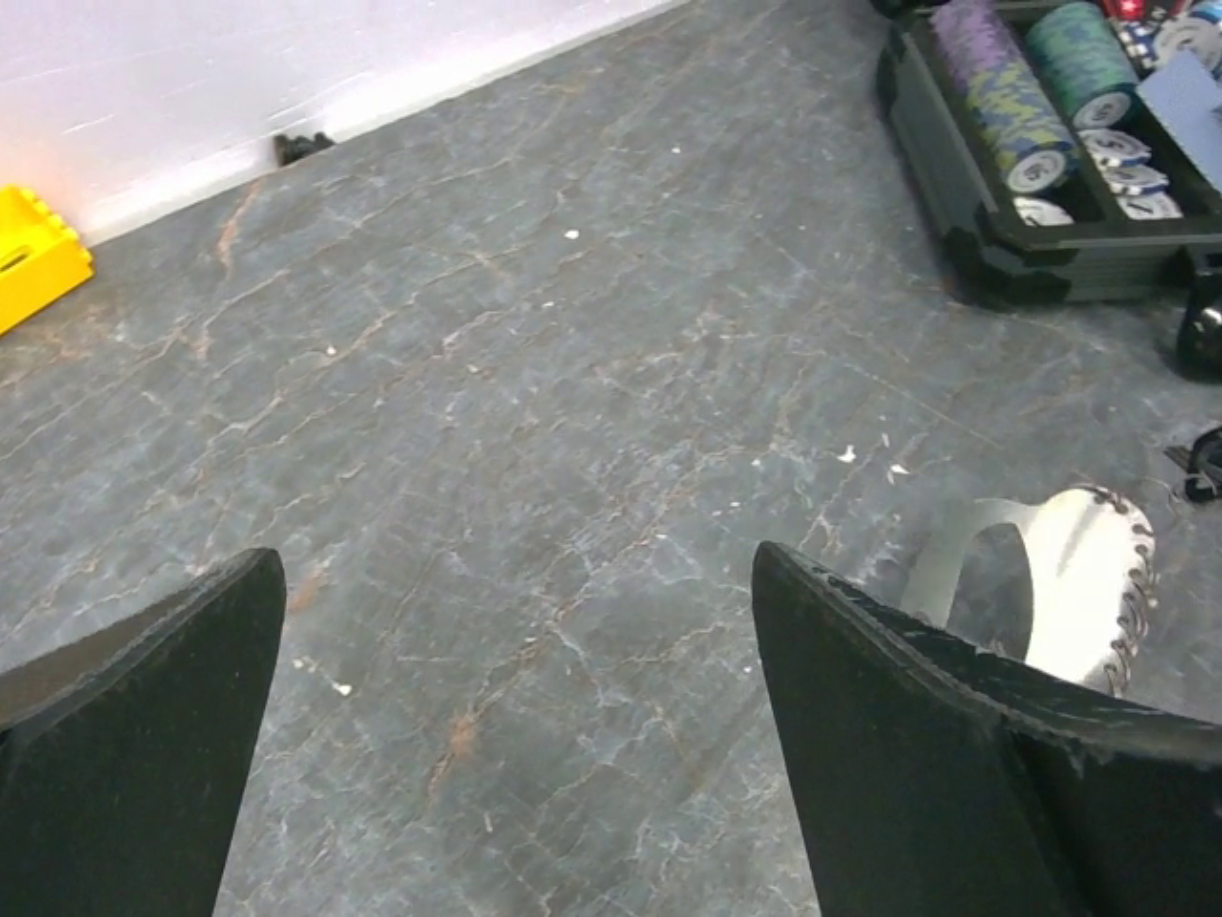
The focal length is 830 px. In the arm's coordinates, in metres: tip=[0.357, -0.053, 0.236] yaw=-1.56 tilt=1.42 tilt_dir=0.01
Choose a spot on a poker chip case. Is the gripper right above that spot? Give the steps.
Poker chip case: pixel (1217, 258)
Spot straight below the gripper: (553, 784)
Error right in the image ≈ 0.331 m
Error up in the image ≈ 0.224 m
Image right, in the arm's axes = (cos(yaw), sin(yaw)) = (cos(-1.56), sin(-1.56)) = (0.011, -1.000)
Image up, in the arm's axes = (-sin(yaw), cos(yaw)) = (1.000, 0.011)
Move = error right · image right + error up · image up = 0.331 · (0.011, -1.000) + 0.224 · (1.000, 0.011) = (0.228, -0.329) m
Target = tip + move = (0.357, -0.053) + (0.228, -0.329) = (0.585, -0.382) m
Distance to move = √(0.228² + (-0.329)²) = 0.400 m
Lined up (within 0.02 m)? 0.400 ≥ 0.02, so no
